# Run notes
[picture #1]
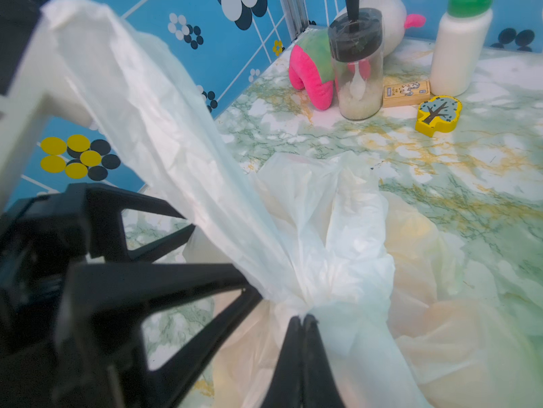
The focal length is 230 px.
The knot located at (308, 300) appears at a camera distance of 0.11 m.
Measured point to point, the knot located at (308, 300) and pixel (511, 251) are 0.22 m apart.
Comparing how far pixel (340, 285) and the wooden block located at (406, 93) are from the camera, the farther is the wooden block located at (406, 93).
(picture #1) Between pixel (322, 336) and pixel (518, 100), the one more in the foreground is pixel (322, 336).
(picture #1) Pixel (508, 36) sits 0.30 m from the camera.
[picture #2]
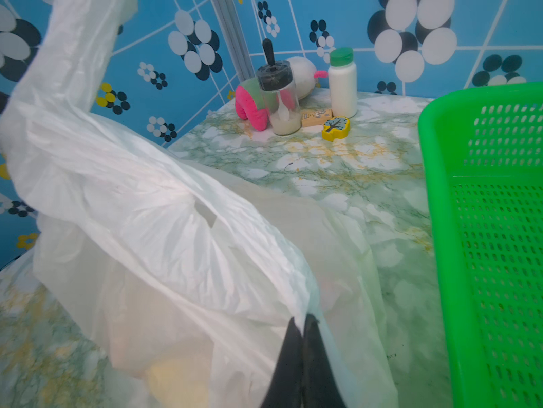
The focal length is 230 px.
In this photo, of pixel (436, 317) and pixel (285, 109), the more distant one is pixel (285, 109).
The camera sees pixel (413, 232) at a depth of 0.25 m.
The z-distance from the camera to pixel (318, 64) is 0.55 m.
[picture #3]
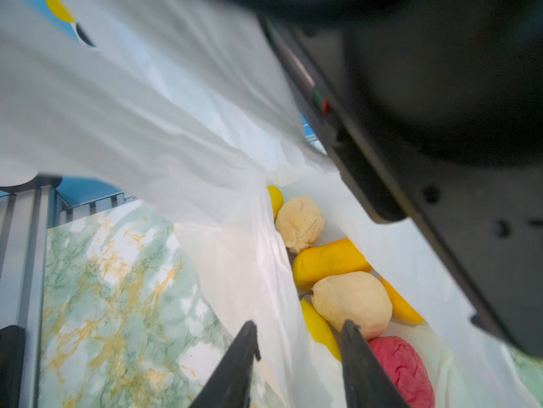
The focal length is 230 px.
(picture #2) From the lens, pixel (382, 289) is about 0.22 m away.
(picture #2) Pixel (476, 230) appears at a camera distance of 0.23 m.
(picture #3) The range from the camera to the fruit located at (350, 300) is 0.22 m.
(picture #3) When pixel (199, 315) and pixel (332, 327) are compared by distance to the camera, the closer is pixel (332, 327).
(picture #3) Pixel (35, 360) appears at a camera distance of 0.26 m.
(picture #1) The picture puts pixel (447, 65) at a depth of 0.26 m.
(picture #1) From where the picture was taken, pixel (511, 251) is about 0.19 m away.
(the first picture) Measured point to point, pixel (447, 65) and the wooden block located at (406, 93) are 0.05 m apart.
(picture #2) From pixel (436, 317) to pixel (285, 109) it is 0.36 m.
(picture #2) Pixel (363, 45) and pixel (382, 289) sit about 0.47 m from each other.
